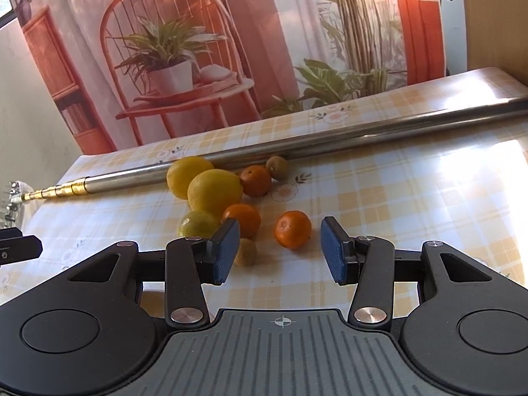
[request] The yellow-green fruit seen at (185, 169) is where the brown fruit seen at (278, 167) has to end up. Which way does it move, left or right?
[reply] Left
[request] Which side is the small orange seen at (292, 227) on compared to the yellow-green fruit seen at (185, 169) in the image, right or left?
[reply] Right
[request] can you tell me if the small orange seen at (292, 227) is down or up from the brown fruit seen at (278, 167) in the picture?
[reply] Down
[request] If the fingers spread to 8 cm, is the small orange seen at (292, 227) narrow enough for them?
[reply] Yes
